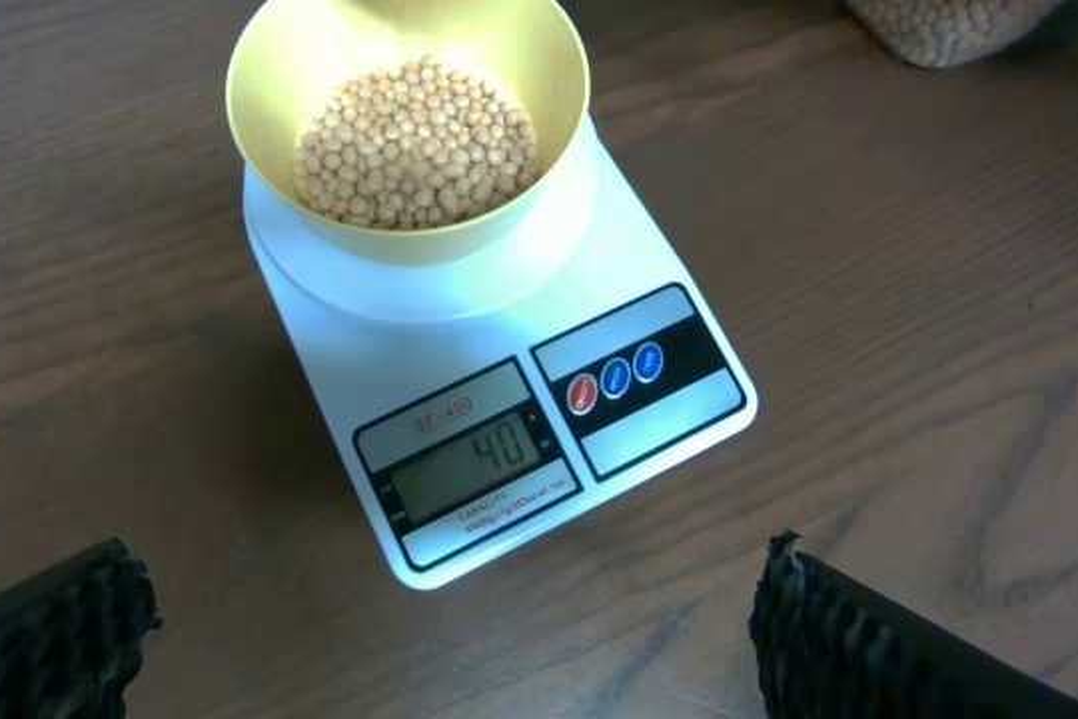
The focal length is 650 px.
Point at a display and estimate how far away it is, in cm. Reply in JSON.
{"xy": [490, 452], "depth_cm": 23.5}
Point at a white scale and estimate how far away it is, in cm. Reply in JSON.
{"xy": [526, 372], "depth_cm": 24.2}
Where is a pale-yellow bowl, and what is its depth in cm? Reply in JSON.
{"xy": [314, 42], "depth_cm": 23.7}
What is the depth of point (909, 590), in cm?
23.6
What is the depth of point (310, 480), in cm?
24.9
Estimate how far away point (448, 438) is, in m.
0.235
